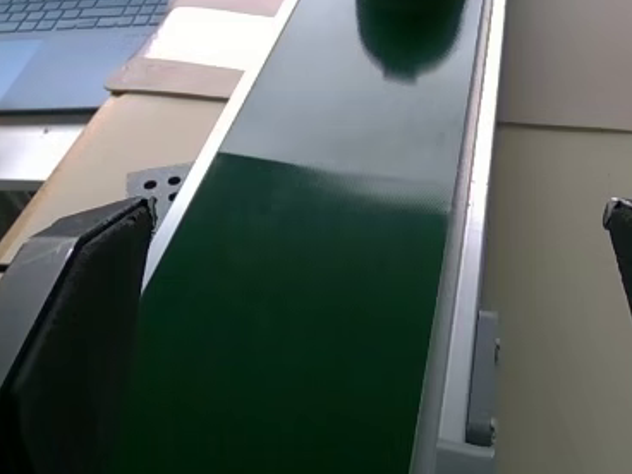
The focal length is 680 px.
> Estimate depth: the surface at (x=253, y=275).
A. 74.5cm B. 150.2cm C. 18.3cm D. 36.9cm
C.
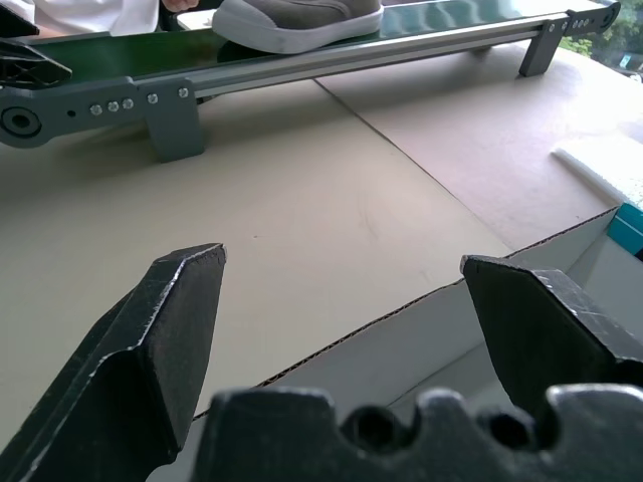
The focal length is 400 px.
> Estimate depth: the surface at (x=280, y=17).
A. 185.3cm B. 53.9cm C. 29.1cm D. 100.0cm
C.
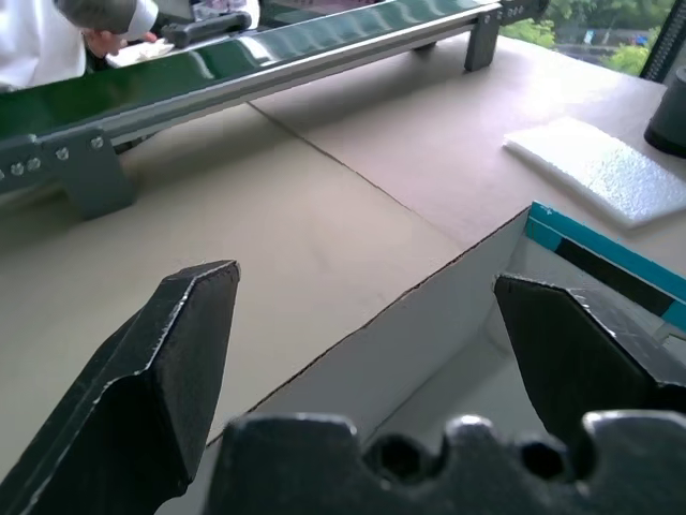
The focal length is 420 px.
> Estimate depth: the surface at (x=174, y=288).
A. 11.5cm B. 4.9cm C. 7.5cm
C.
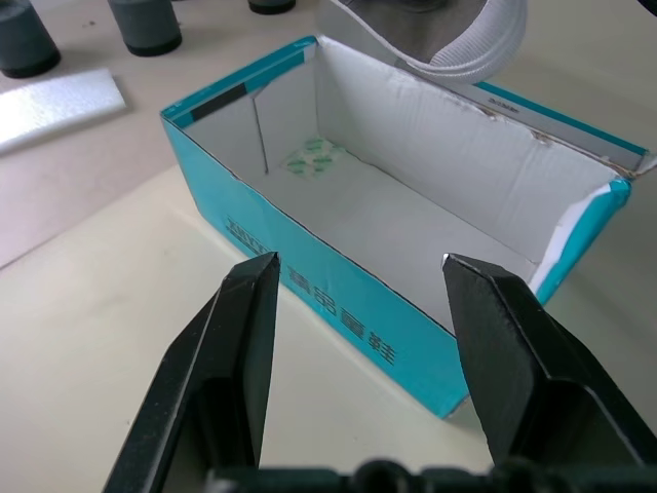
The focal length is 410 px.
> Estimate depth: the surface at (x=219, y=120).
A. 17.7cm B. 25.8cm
B.
